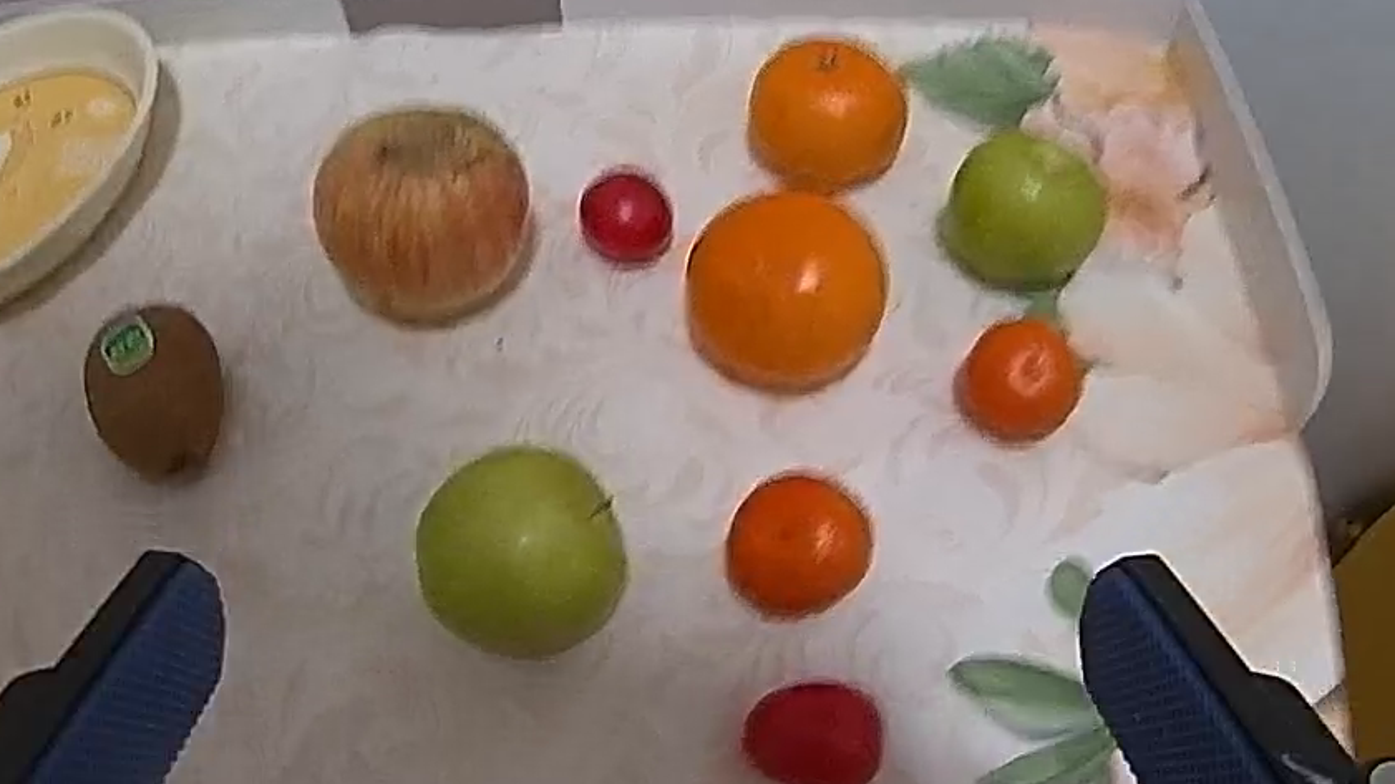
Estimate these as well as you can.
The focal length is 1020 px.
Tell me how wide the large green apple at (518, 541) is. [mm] about 53 mm
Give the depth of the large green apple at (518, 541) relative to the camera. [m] about 0.241 m
